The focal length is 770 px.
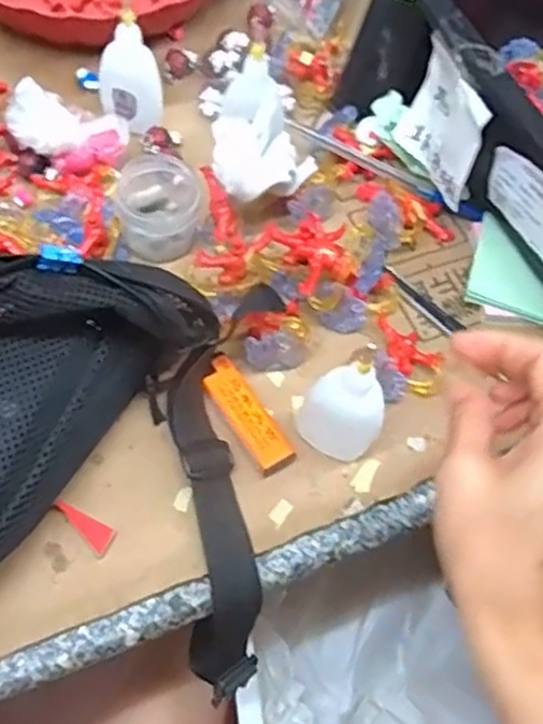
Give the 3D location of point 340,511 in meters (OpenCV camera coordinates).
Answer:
(0.039, 0.086, 0.441)

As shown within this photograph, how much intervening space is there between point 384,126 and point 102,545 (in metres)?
0.350

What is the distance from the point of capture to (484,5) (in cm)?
58.6

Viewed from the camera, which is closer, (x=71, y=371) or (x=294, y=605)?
(x=71, y=371)

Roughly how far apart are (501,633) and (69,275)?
0.251 metres

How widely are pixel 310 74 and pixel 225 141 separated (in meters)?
0.146

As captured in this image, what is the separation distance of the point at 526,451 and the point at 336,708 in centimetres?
39.9

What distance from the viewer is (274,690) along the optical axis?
1.888ft

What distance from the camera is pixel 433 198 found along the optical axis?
0.553m

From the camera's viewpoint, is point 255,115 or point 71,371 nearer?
point 71,371

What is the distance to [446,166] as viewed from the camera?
0.516 metres

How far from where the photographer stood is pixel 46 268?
37.5 centimetres

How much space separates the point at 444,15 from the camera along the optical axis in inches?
19.37

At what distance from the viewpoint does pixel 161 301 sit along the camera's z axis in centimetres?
40.4

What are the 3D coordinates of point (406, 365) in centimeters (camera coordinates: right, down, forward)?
(8.1, 0.3, 47.2)

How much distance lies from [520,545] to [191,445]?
201mm

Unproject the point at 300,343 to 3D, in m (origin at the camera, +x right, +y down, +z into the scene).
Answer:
(0.017, -0.011, 0.466)

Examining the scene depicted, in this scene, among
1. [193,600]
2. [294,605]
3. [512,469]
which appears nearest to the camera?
[512,469]

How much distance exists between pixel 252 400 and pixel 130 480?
0.280 feet

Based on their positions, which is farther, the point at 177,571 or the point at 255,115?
the point at 255,115

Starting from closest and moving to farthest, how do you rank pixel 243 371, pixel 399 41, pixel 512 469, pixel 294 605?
1. pixel 512 469
2. pixel 243 371
3. pixel 399 41
4. pixel 294 605

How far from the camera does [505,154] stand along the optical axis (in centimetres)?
49.1

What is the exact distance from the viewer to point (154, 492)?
1.419 ft
